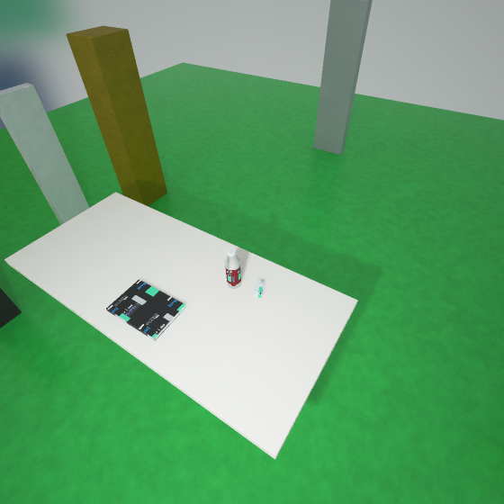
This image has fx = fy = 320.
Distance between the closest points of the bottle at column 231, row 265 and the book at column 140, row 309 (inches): 6.4
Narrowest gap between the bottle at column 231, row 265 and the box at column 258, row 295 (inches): 2.2
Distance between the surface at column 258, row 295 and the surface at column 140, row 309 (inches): 15.5
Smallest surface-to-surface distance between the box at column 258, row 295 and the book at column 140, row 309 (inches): 9.2
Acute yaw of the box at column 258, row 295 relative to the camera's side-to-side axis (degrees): 82
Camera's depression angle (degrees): 44
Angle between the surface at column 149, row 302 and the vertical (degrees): 90
